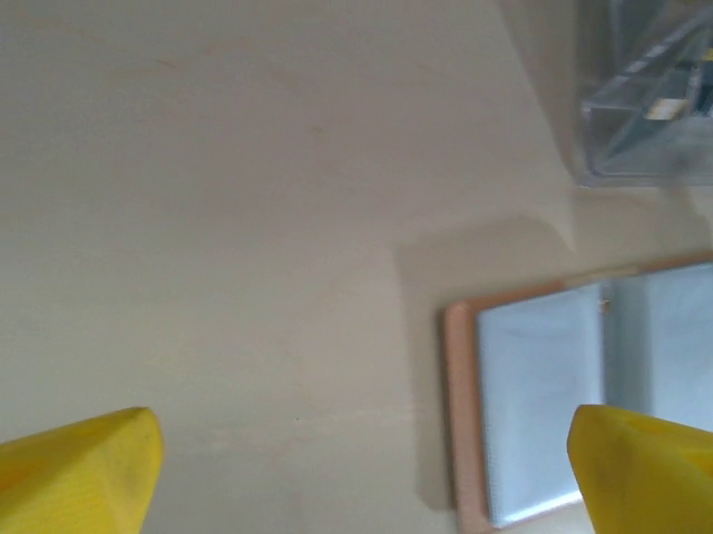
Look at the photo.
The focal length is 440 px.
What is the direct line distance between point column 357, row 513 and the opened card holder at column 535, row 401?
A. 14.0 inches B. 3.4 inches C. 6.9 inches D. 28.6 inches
B
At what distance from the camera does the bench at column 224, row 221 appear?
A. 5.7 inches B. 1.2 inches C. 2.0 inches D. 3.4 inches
A
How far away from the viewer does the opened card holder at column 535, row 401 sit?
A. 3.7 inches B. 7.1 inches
B
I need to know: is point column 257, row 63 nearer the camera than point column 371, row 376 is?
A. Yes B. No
A
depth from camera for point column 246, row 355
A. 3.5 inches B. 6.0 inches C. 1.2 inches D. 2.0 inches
B
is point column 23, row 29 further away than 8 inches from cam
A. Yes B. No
B
